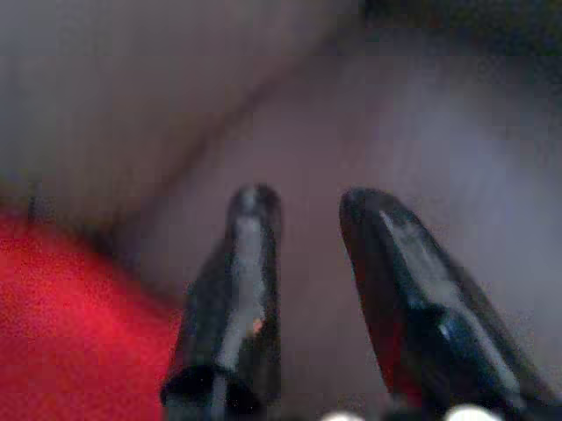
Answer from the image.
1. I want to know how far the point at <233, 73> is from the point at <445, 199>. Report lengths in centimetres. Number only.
22.4
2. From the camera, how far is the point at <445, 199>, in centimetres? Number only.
31.0
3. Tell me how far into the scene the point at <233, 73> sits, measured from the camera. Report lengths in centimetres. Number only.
33.1
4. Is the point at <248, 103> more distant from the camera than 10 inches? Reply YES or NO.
YES
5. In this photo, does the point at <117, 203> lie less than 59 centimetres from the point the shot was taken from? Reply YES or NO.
YES
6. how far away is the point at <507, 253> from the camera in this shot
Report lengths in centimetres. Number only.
29.2
